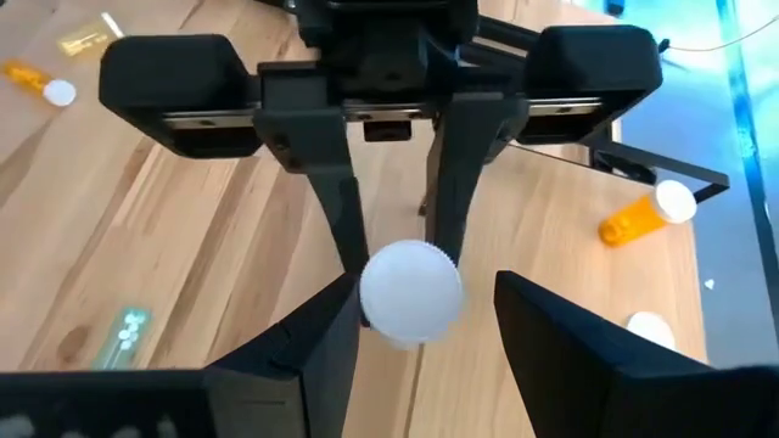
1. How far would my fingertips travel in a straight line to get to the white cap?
The white cap is 11 millimeters away.
